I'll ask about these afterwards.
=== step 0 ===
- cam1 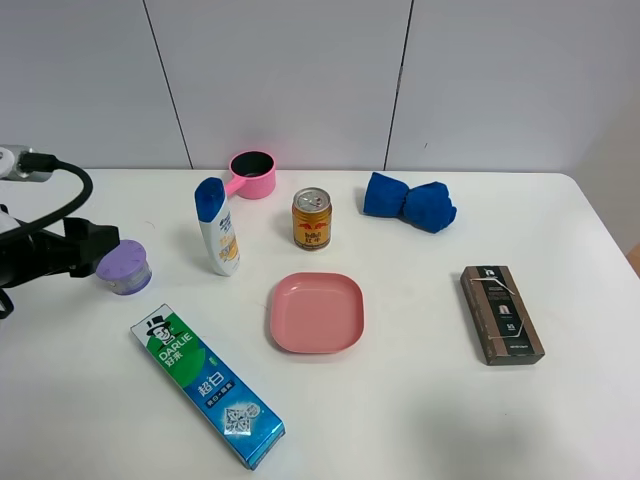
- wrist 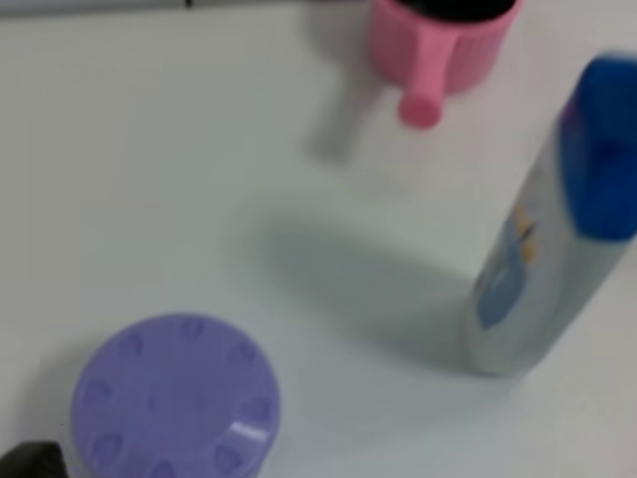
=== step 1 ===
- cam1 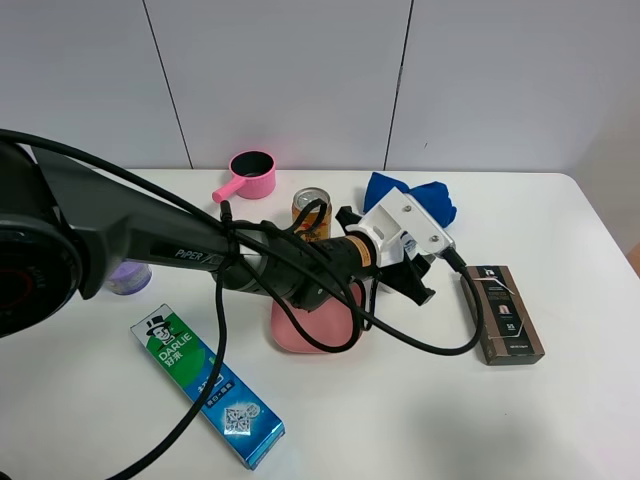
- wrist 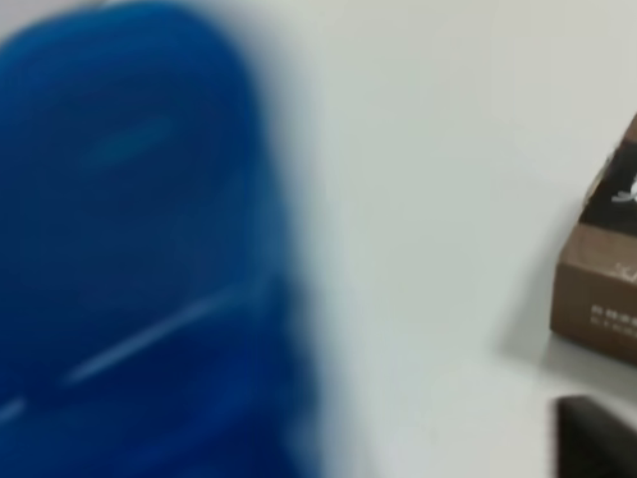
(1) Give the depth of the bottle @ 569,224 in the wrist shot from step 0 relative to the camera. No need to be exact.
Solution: 27cm
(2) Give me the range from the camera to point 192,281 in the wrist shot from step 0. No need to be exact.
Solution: 41cm
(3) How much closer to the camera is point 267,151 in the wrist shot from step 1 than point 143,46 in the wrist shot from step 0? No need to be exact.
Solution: 15cm
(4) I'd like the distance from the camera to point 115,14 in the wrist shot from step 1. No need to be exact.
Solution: 48cm
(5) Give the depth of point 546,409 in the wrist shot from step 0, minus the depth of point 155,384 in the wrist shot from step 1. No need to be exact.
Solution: 9cm
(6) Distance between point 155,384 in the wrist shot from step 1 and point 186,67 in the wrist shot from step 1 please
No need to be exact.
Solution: 20cm
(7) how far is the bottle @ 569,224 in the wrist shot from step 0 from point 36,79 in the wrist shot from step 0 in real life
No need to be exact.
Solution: 36cm
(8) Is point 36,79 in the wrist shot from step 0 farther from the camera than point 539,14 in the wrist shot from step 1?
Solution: yes
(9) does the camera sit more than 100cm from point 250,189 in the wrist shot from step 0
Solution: no
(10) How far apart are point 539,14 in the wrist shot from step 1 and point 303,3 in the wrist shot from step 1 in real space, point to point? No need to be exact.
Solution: 13cm
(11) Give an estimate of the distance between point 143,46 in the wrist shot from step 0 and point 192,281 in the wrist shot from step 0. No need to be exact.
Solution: 19cm
